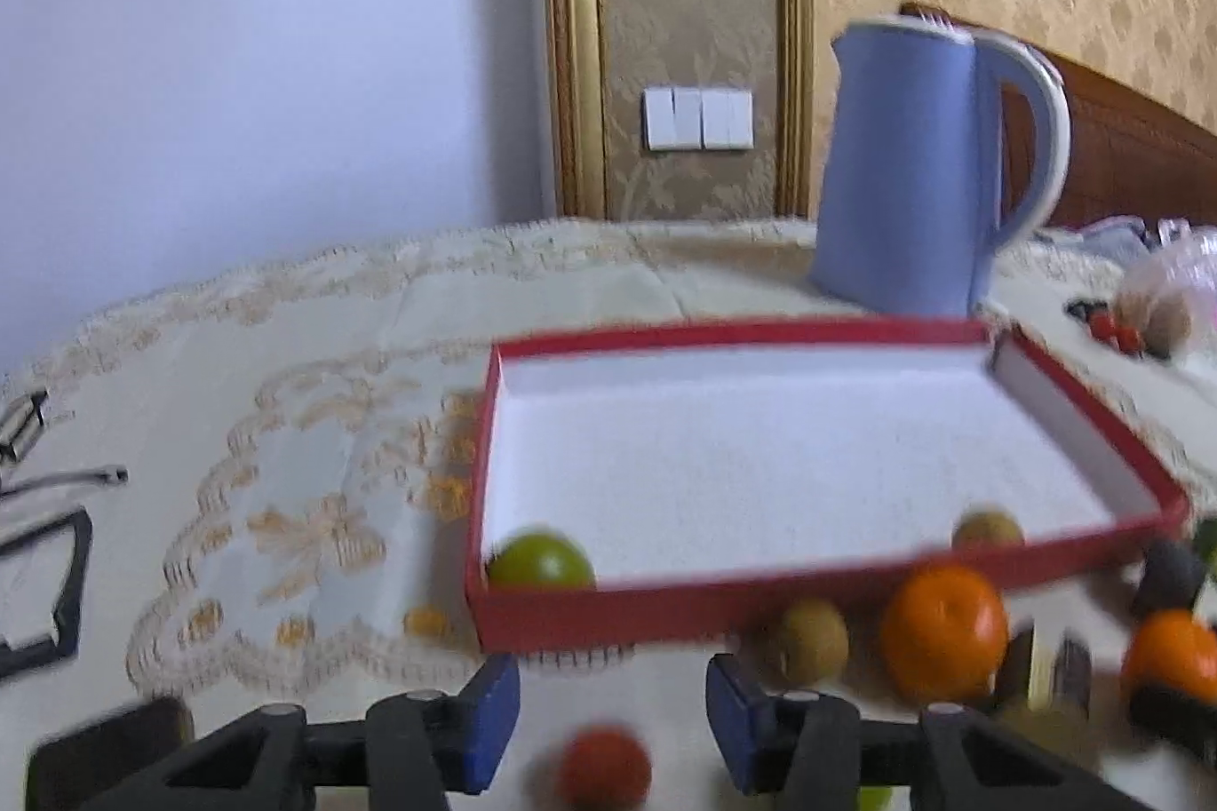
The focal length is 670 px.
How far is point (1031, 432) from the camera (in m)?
0.32
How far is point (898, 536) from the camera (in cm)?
25.9
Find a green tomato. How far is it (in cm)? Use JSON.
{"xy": [540, 559], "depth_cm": 20.9}
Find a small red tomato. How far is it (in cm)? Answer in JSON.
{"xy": [604, 767], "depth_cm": 16.5}
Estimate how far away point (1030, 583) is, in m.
0.22
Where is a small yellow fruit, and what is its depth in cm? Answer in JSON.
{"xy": [988, 530], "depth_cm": 22.1}
